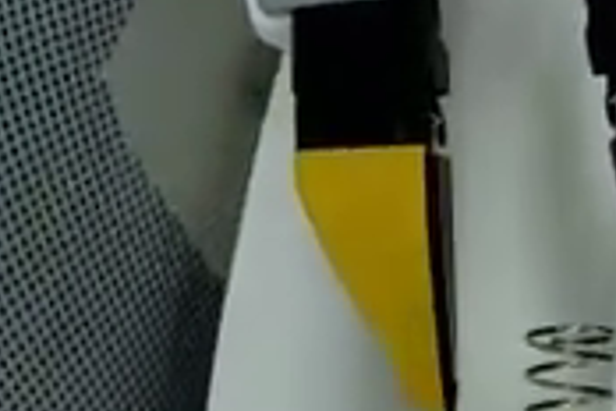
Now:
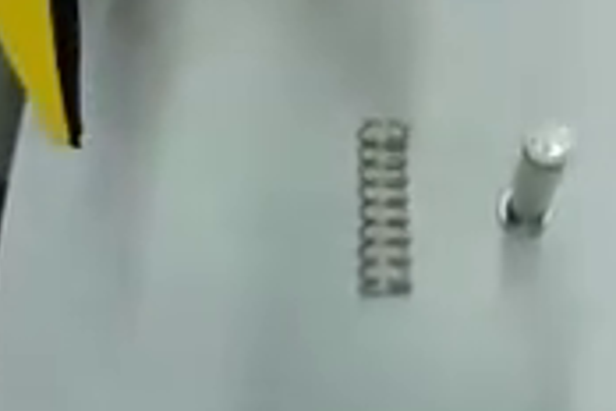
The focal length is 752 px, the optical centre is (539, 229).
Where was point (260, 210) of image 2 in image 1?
[563, 293]
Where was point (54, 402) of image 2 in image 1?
out of view
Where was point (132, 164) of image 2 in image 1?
hidden
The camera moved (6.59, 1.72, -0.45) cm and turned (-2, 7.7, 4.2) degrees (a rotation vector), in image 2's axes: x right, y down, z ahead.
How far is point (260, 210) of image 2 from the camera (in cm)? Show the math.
In image 1: (563, 293)
Lens distortion: too large to triangulate
Depth by eye ≈ 22.4 cm
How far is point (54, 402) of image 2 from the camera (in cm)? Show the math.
In image 1: out of view, so can't triangulate
Depth by eye ≈ 19.9 cm
